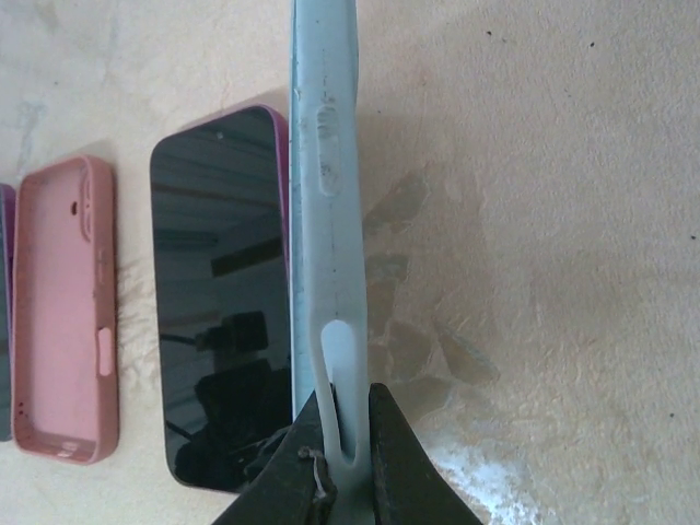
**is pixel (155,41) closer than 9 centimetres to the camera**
No

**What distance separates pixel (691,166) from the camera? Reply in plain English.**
Pixel (691,166) sits about 11.1 centimetres away.

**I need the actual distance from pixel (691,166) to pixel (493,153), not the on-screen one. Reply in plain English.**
Just about 5.0 centimetres.

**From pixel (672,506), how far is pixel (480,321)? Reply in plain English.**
Somewhere around 6.5 centimetres.

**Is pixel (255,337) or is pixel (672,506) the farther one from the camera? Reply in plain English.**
pixel (255,337)

